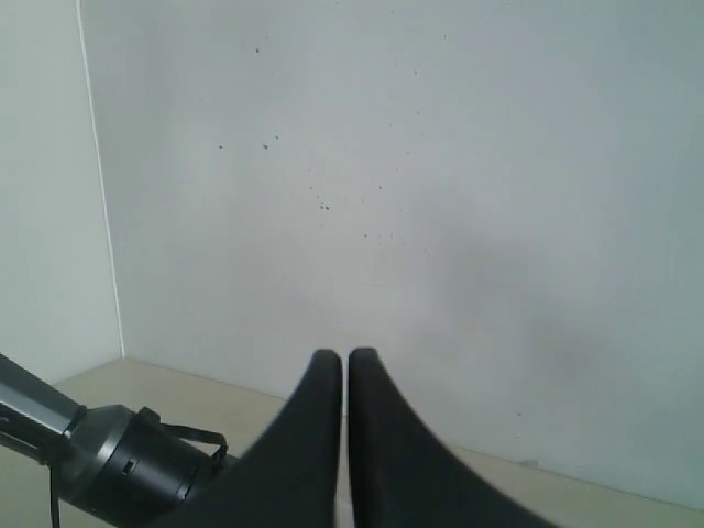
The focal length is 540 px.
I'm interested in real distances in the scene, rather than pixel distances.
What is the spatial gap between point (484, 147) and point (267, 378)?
1.817ft

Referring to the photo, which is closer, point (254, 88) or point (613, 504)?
point (613, 504)

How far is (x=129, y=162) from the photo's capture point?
103.2 cm

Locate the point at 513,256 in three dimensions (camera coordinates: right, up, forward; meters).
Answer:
(0.198, -0.019, 0.660)

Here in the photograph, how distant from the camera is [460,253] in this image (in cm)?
69.8

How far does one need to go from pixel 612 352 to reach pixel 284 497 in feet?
2.105

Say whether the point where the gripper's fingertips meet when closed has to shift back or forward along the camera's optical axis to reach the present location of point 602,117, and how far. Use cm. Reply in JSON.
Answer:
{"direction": "forward", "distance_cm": 45.6}

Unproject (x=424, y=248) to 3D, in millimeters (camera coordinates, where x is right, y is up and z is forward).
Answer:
(99, -9, 726)

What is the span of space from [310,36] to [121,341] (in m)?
0.770

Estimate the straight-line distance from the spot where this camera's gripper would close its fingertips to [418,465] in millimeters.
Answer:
48

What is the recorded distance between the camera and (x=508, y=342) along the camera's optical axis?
27.06 inches

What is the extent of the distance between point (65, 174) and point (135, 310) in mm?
309

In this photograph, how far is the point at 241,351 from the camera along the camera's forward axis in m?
0.975

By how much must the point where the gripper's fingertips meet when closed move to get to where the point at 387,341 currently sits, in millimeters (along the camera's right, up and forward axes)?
(55, -115, 673)

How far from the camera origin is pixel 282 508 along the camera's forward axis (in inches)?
2.43

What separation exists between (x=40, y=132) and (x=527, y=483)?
3.060ft

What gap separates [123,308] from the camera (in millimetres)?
1153

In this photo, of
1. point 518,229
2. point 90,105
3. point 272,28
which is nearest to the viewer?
point 518,229

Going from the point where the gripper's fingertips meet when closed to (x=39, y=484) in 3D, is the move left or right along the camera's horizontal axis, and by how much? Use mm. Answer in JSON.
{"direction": "left", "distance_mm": 400}

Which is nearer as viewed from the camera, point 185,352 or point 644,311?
point 644,311

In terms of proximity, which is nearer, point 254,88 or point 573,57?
point 573,57

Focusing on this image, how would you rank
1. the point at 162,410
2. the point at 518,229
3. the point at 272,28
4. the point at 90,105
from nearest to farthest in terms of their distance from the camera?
the point at 518,229, the point at 272,28, the point at 162,410, the point at 90,105

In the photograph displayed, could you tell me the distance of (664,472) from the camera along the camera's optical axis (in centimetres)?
61.7

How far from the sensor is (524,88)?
2.015ft

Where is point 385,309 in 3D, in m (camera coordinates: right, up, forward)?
(0.051, -0.099, 0.782)

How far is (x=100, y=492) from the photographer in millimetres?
354
